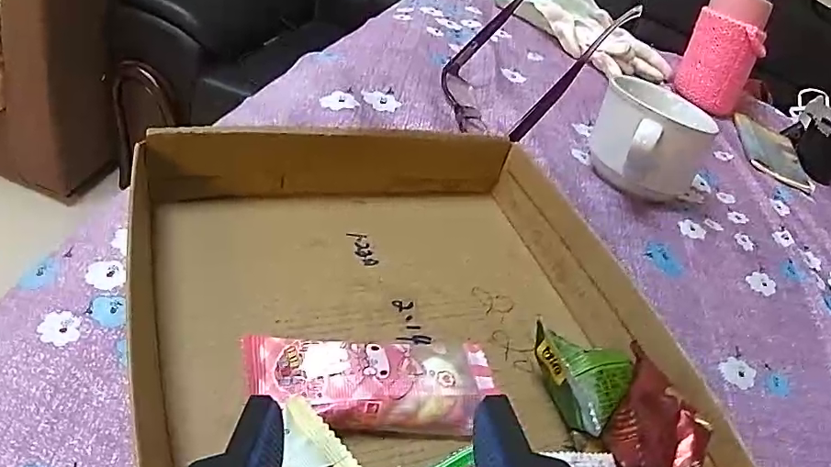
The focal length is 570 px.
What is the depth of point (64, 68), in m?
1.090
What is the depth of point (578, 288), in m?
0.270
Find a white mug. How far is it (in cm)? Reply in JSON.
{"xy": [649, 134], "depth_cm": 30.3}
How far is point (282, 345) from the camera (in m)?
0.200
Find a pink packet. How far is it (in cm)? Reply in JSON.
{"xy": [374, 383], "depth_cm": 19.2}
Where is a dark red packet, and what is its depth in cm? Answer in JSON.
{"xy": [654, 439], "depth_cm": 16.5}
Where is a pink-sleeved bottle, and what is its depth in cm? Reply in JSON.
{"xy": [723, 49], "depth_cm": 48.5}
